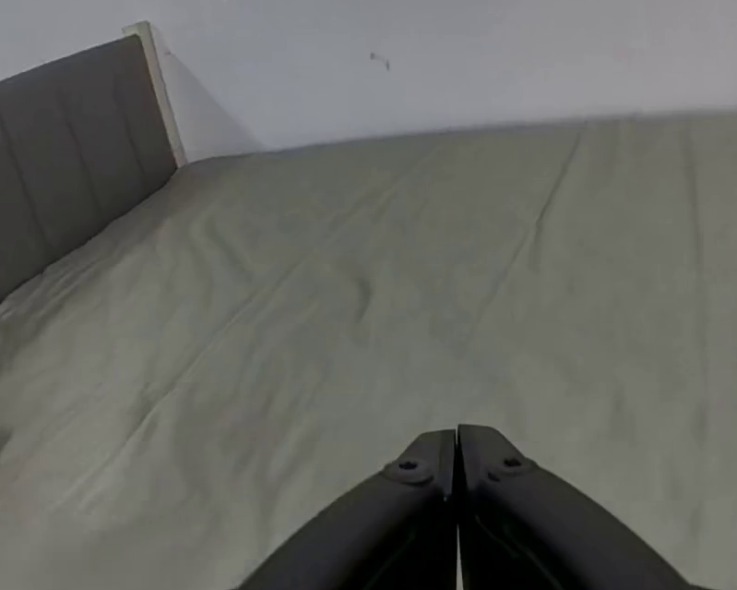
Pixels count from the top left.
- Which object lies further away from the lens, the surface at [242, 69] or the surface at [135, 256]?
= surface at [242, 69]
- whats closer to the camera the surface at [458, 256] or the surface at [132, 87]
= surface at [458, 256]
- Camera-to-surface at [185, 126] range? Give it in cm. Roughly is fine. Leave out the unit.
= 131
- Camera distance of the surface at [451, 66]? Give it in cm. Roughly is fine. Leave out the unit.
= 103
